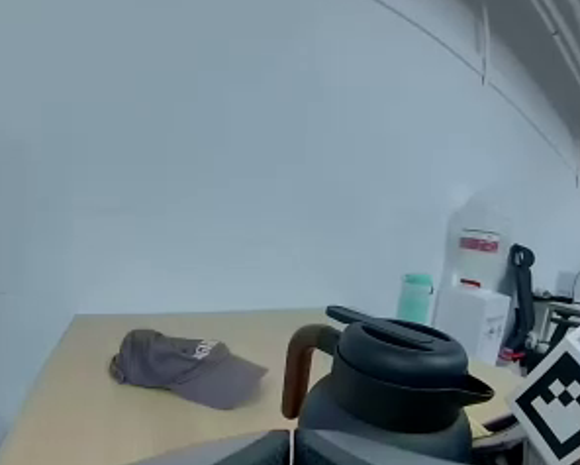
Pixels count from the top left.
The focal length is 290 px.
Distance to pixel column 522, row 114 exceeds distance to pixel column 67, row 389 by how much (m)? Format: JSON Answer: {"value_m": 1.44}
Distance to pixel column 357, row 152 exceeds distance to pixel column 451, row 379 by how much (m)? Format: JSON Answer: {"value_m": 1.06}
Distance to pixel column 377, row 134 exceeds distance to pixel column 81, row 363 by how much (m)? Format: JSON Answer: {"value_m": 0.74}
Measure how far pixel column 67, row 389 and pixel column 451, row 379 are from each other. [m] Format: JSON Answer: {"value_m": 0.60}
What is the distance between the camera and pixel column 451, row 326 (m)? Format: JSON Answer: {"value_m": 1.40}
